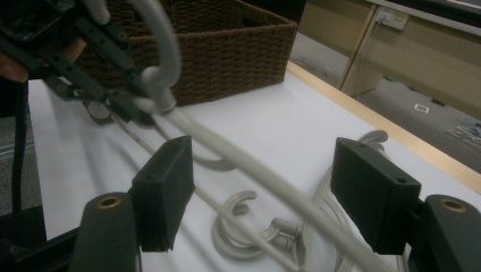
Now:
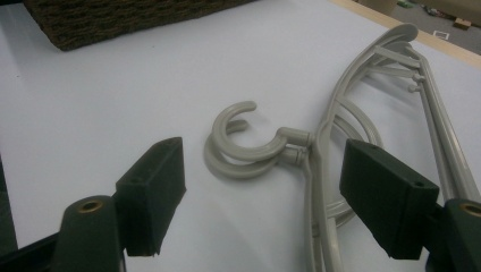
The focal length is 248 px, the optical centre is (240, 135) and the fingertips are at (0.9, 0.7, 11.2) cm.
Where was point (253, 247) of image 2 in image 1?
out of view
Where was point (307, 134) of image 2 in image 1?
[296, 226]
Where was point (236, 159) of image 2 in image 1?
[239, 243]
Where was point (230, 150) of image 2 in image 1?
[235, 234]
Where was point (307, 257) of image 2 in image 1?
out of view
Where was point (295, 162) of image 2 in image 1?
[285, 248]
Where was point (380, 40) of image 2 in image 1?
[361, 139]
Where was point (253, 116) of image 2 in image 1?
[254, 203]
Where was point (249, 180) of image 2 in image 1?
[247, 261]
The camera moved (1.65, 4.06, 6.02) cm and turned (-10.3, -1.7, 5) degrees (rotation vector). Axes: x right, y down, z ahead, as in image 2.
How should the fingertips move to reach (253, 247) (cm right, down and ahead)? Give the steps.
Match in image 1: out of view, so can't triangulate
Estimated depth ≈ 16.6 cm
Right of the camera = (x - centre x) · depth / focal length = (253 - 240) · 16.6 / 248 = 0.9 cm
Down from the camera = (y - centre y) · depth / focal length = (247 - 135) · 16.6 / 248 = 7.5 cm
Offset = (right, down, depth) - fingertips = (0.9, 7.5, 16.6) - (0.9, 0.7, 11.2) = (0.0, 6.8, 5.4) cm
Is that point where the fingertips would close? no
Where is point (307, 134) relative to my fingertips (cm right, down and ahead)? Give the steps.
Match in image 1: (296, 226)
Lens distortion: small
With the camera's turn undone = (296, 226) rotated by (10.3, 1.7, -5) degrees = (307, 173)
Disparity in y = 173 - 134 = 39 px
Pixels from centre = 173 - 135 = 38 px
Depth = (focal length · move down - pixels from centre · move ahead) / disparity = (248 · 4.06 - 38 · 6.02) / 39 = (1006.88 - 228.76) / 39 = 778.12 / 39 = 20.0 cm
Right of the camera = (x - centre x) · depth / focal length = (307 - 240) · 20.0 / 248 = 5.4 cm
Down from the camera = (y - centre y) · depth / focal length = (134 - 135) · 20.0 / 248 = -0.1 cm
Offset = (right, down, depth) - fingertips = (5.4, -0.1, 20.0) - (0.9, 0.7, 11.2) = (4.5, -0.8, 8.8) cm
Is that point where the fingertips would close? no
